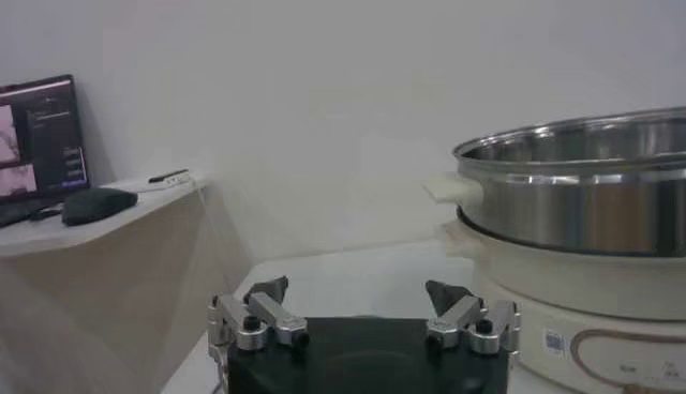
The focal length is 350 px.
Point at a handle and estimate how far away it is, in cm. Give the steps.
Pixel: (451, 188)
Edges: (423, 185), (482, 191)
Apparent size = √((482 − 423)² + (191 − 185)²) = 59 px
Actual size ≈ 6.4 cm
Depth = focal length × actual size ÷ apparent size = 350 × 6.4 ÷ 59 = 38.0 cm
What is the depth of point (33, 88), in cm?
71.8
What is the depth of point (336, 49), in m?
0.658
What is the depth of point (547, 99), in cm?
64.1
